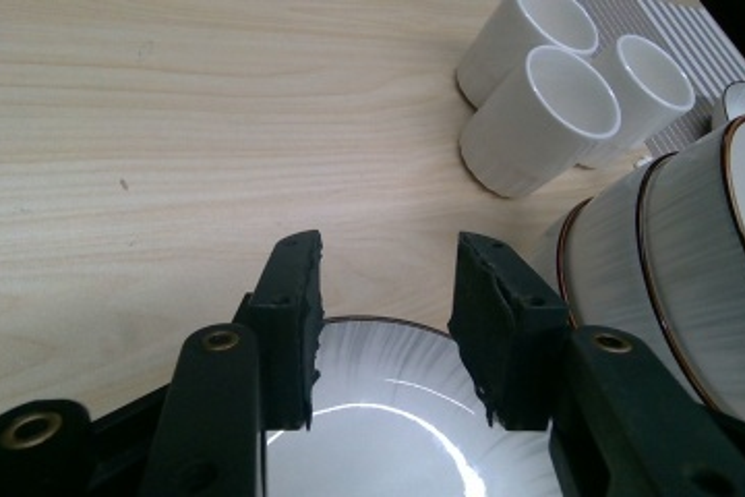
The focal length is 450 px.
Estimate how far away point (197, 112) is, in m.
0.225
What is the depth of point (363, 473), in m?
0.176
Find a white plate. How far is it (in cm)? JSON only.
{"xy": [402, 440], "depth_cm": 18.3}
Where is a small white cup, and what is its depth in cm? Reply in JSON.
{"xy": [547, 117], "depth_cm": 22.2}
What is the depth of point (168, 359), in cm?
17.3
